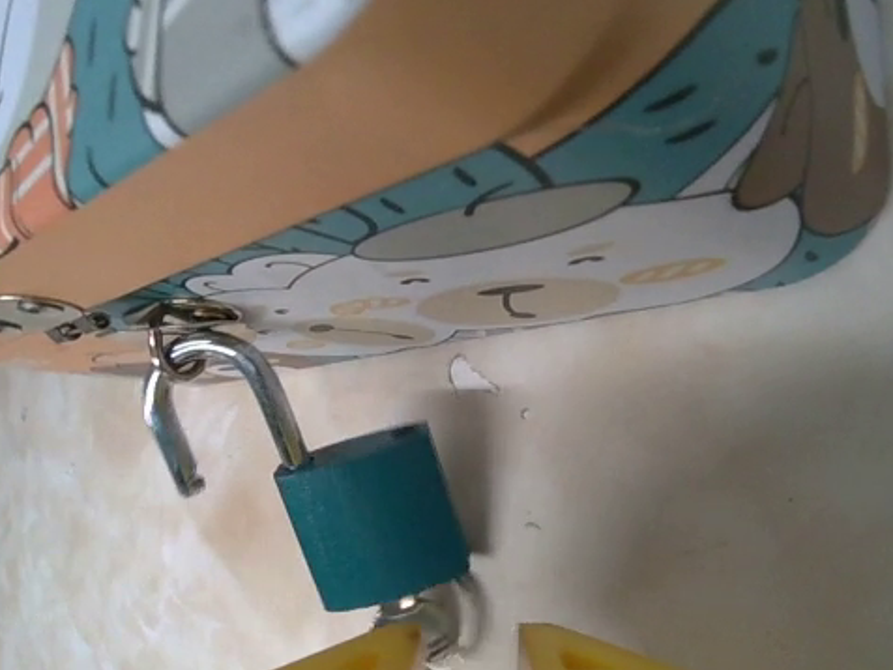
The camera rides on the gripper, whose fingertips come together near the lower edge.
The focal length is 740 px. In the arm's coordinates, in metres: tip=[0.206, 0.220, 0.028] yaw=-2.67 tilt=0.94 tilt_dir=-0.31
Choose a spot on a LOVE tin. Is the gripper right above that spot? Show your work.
LOVE tin: at (485, 150)
Spot straight below the gripper: (563, 638)
Error right in the image ≈ 0.035 m (measured in the arm's xy plane; from this camera angle, the point appears left of the landing spot)
Error up in the image ≈ 0.045 m
Image right, in the arm's axes = (cos(yaw), sin(yaw)) = (cos(-2.67), sin(-2.67)) = (-0.891, -0.454)
Image up, in the arm's axes = (-sin(yaw), cos(yaw)) = (0.454, -0.891)
Move = error right * image right + error up * image up = 0.035 * (-0.891, -0.454) + 0.045 * (0.454, -0.891) = (-0.011, -0.056) m
Goal = tip + move = (0.206, 0.220) + (-0.011, -0.056) = (0.195, 0.164) m
Distance to move = sqrt((-0.011)^2 + (-0.056)^2) = 0.057 m
Lined up (within 0.02 m)? 0.057 >= 0.02, so no
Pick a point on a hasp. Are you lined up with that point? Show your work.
Hasp: at (27, 315)
Spot straight below the gripper: (563, 638)
Error right in the image ≈ -0.033 m
Error up in the image ≈ 0.044 m
Image right, in the arm's axes = (cos(yaw), sin(yaw)) = (cos(-2.67), sin(-2.67)) = (-0.891, -0.454)
Image up, in the arm's axes = (-sin(yaw), cos(yaw)) = (0.454, -0.891)
Move = error right * image right + error up * image up = -0.033 * (-0.891, -0.454) + 0.044 * (0.454, -0.891) = (0.049, -0.024) m
Goal = tip + move = (0.206, 0.220) + (0.049, -0.024) = (0.255, 0.196) m
Distance to move = sqrt(0.049^2 + (-0.024)^2) = 0.055 m
Lined up (within 0.02 m)? 0.055 >= 0.02, so no
